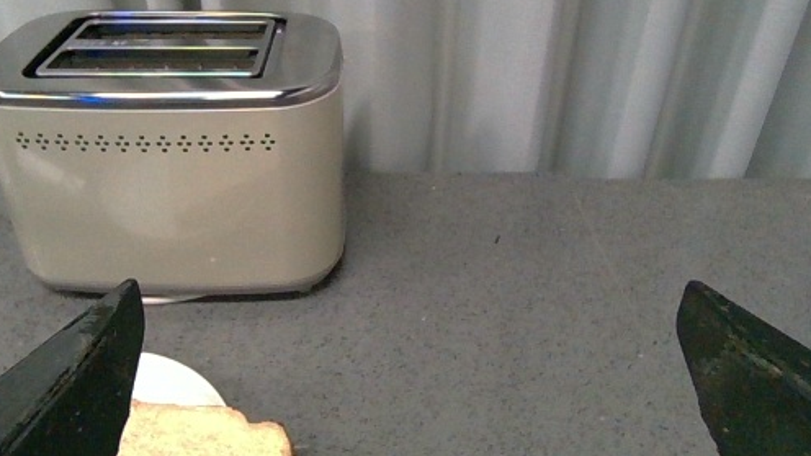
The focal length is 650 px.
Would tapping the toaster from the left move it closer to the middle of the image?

yes

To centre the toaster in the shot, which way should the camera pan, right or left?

left

